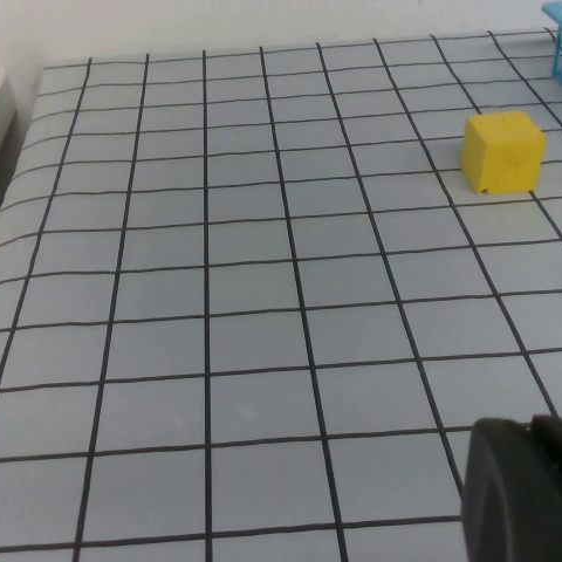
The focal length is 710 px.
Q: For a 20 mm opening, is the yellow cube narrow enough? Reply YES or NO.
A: NO
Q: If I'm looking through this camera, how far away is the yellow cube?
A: It's roughly 434 mm from the lens.
